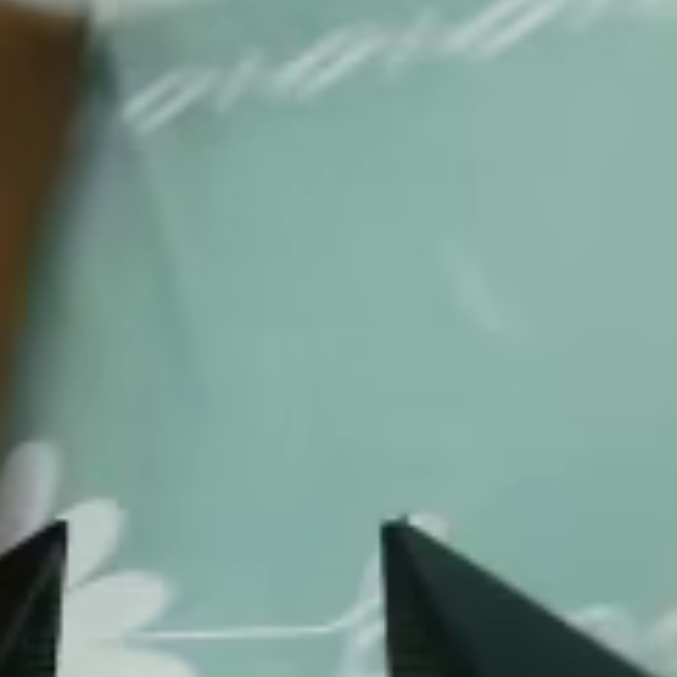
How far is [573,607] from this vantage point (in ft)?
0.85

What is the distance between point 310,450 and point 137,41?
0.295 feet

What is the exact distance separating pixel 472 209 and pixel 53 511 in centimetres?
12.0

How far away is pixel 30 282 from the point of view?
0.891 feet

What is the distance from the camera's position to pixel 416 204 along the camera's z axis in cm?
24.3

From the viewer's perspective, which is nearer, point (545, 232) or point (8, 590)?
point (8, 590)

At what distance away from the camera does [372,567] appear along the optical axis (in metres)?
0.27

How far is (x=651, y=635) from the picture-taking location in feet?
0.84

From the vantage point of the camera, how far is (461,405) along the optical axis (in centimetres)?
25.3

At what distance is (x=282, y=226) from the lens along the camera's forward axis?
0.25m

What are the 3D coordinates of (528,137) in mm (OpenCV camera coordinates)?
(34, -36, 234)

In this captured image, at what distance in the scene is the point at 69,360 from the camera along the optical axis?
27.2 cm

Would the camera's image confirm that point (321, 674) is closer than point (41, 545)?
No

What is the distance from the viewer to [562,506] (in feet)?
0.83

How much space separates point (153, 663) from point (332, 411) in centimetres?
8.0

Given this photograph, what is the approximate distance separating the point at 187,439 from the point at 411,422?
0.05m

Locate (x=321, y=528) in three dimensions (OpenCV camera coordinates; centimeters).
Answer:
(-0.4, 4.0, 27.0)

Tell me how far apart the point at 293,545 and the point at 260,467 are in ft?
0.06

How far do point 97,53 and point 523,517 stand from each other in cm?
12.5

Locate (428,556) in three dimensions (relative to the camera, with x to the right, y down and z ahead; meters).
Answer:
(0.012, 0.030, 0.180)

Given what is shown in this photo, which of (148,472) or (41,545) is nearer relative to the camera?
(41,545)
